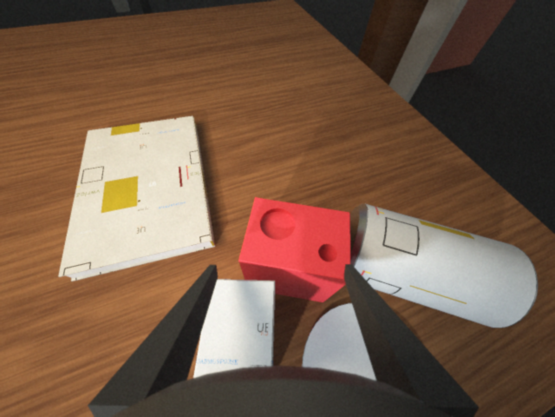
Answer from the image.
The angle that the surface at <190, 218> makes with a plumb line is 90°.
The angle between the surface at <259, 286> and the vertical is 88°.
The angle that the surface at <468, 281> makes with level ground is 35°.
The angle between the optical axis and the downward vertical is 31°.
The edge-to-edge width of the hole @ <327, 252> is 0.012 m.
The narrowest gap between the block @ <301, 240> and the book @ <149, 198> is 0.040 m.
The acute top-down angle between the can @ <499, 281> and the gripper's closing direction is 18°.
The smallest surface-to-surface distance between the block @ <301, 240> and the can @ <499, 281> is 0.007 m.
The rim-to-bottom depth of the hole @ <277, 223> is 0.005 m.
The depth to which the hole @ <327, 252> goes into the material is 0.009 m.
